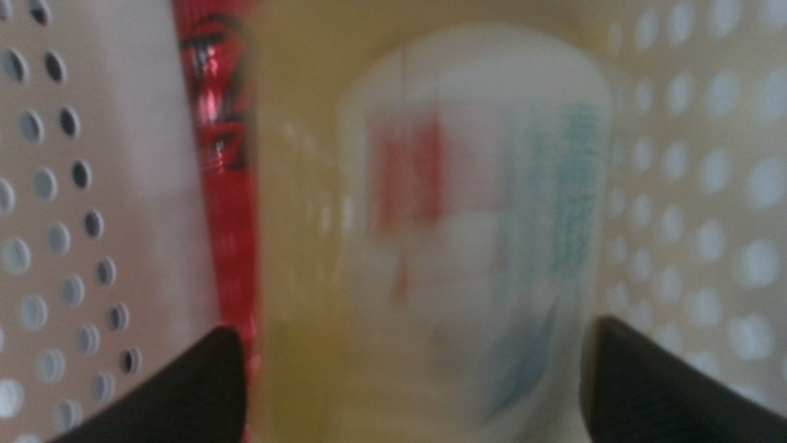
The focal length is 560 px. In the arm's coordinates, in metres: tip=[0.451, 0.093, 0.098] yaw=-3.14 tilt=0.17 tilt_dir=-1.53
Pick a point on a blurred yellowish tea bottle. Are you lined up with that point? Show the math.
Blurred yellowish tea bottle: pixel (431, 222)
Going straight down, the gripper lands at: (409, 251)
Offset right in the image: about 0.009 m
Offset up in the image: about 0.010 m
Image right, in the arm's axes = (cos(yaw), sin(yaw)) = (cos(-3.14), sin(-3.14)) = (-1.000, -0.002)
Image up, in the arm's axes = (-sin(yaw), cos(yaw)) = (0.002, -1.000)
Move = offset right * image right + offset up * image up = 0.009 * (-1.000, -0.002) + 0.010 * (0.002, -1.000) = (-0.009, -0.010) m
New position = tip + move = (0.451, 0.093) + (-0.009, -0.010) = (0.442, 0.083) m
Distance to move = sqrt((-0.009)^2 + (-0.010)^2) = 0.013 m
Lined up (within 0.02 m)? 0.013 < 0.02, so yes
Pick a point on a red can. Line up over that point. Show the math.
Red can: pixel (215, 148)
Going straight down, the gripper lands at: (409, 251)
Offset right in the image: about -0.067 m
Offset up in the image: about 0.040 m
Image right, in the arm's axes = (cos(yaw), sin(yaw)) = (cos(-3.14), sin(-3.14)) = (-1.000, -0.002)
Image up, in the arm's axes = (-sin(yaw), cos(yaw)) = (0.002, -1.000)
Move = offset right * image right + offset up * image up = -0.067 * (-1.000, -0.002) + 0.040 * (0.002, -1.000) = (0.067, -0.040) m
New position = tip + move = (0.451, 0.093) + (0.067, -0.040) = (0.518, 0.053) m
Distance to move = sqrt(0.067^2 + (-0.040)^2) = 0.078 m
Lined up to begin with (within 0.02 m)? 0.078 >= 0.02, so no
